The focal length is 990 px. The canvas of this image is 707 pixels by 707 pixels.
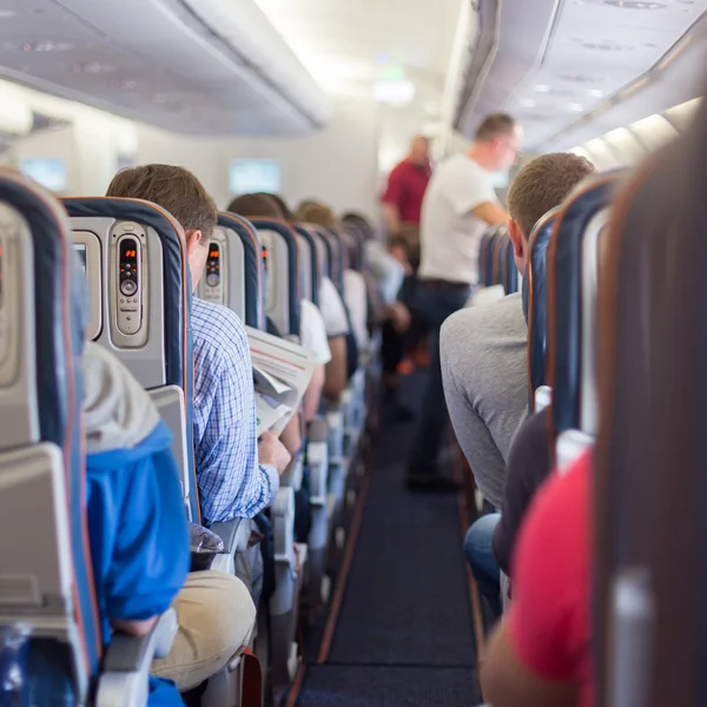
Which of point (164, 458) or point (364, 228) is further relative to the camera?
point (364, 228)

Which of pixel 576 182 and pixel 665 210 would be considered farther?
pixel 576 182

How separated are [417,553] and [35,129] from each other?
22.0 feet

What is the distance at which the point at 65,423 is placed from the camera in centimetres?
142

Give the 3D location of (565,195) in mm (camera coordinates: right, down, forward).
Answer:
(507, -380, 2381)

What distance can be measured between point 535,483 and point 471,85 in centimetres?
613

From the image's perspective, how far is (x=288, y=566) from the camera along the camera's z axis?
2.93 metres

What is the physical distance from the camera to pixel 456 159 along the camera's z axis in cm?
537

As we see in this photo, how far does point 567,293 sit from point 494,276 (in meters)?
2.72

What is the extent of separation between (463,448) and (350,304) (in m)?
3.64

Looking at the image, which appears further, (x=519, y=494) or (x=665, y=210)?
(x=519, y=494)

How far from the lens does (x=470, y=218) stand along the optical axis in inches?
218

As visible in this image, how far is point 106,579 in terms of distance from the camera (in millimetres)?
1598

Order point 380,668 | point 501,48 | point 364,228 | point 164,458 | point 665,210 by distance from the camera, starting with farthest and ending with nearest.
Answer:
point 364,228 > point 501,48 > point 380,668 > point 164,458 > point 665,210

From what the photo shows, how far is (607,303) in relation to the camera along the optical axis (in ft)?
3.61

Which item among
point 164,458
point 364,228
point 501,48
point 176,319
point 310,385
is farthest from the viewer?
point 364,228

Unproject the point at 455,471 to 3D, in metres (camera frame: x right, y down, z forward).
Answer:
(0.63, 0.73, 6.09)

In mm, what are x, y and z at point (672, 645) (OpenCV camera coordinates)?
(356, 326, 1109)

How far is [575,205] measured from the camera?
155cm

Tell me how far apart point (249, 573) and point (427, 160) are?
334 inches

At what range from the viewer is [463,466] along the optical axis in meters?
5.33

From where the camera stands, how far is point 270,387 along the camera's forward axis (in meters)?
2.93

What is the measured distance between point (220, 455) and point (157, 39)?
3477 millimetres
